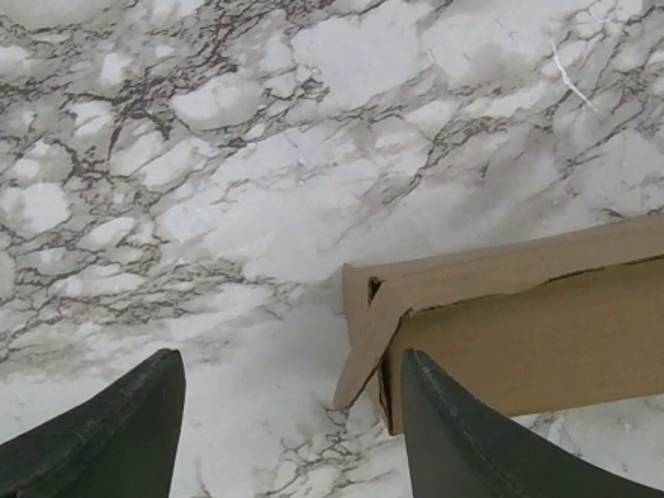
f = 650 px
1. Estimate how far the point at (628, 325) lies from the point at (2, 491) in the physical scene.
18.9cm
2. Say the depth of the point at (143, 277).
28.9cm
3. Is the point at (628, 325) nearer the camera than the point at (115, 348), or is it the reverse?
The point at (628, 325)
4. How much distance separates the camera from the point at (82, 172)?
28.8cm
